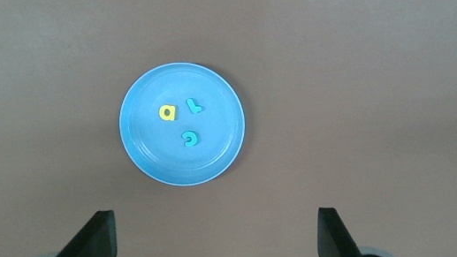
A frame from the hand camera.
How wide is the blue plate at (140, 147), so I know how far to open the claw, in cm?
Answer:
The span of the blue plate at (140, 147) from edge to edge is 19.9 cm.
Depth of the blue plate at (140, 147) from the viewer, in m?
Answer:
The range from the camera to the blue plate at (140, 147) is 0.560 m.
